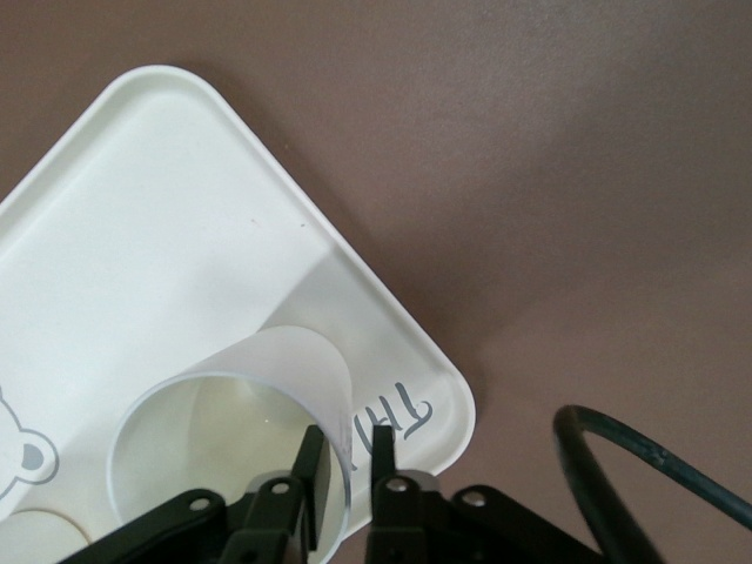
The forward distance from the fingertips along the gripper's pointing direction to the cup at (220,425) is 3.5 cm.
The depth of the tray at (160,240) is 20.8 cm.
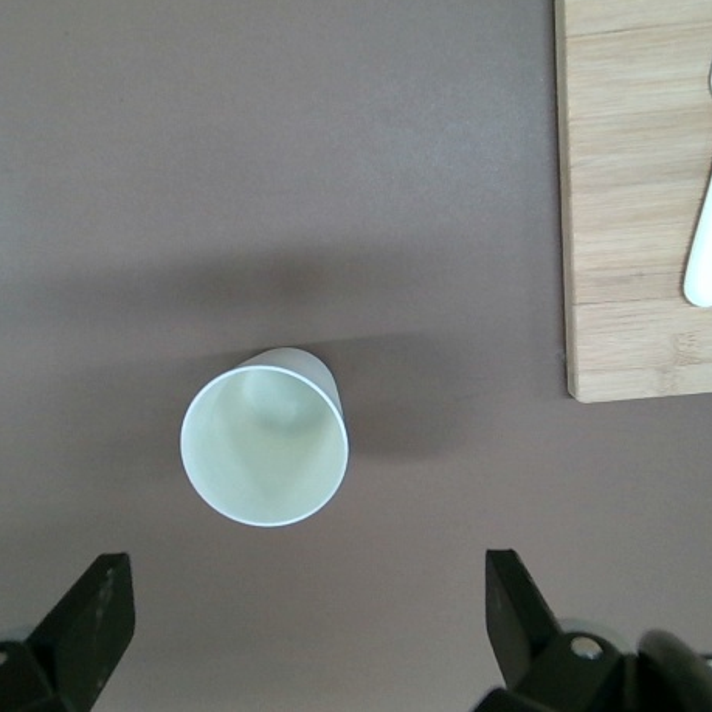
The forward distance from the fingertips along the gripper's pointing direction to the cutting board at (635,28) is 14.3 cm.
The depth of the white cup at (262,439) is 33.6 cm.
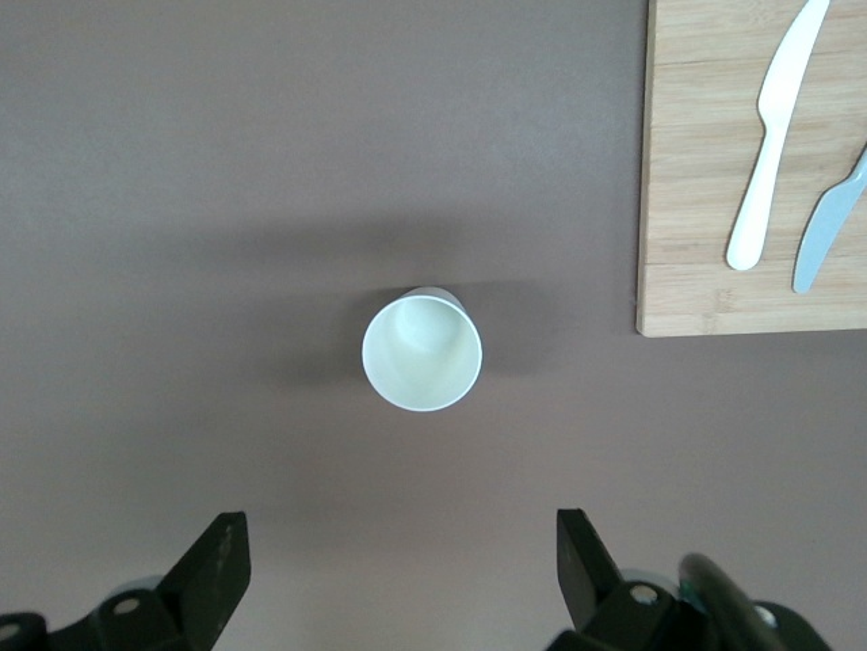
The forward distance from the fingertips along the gripper's pointing direction to the cutting board at (711,50) is 19.7 cm.
The depth of the white cup at (423,342) is 41.0 cm.
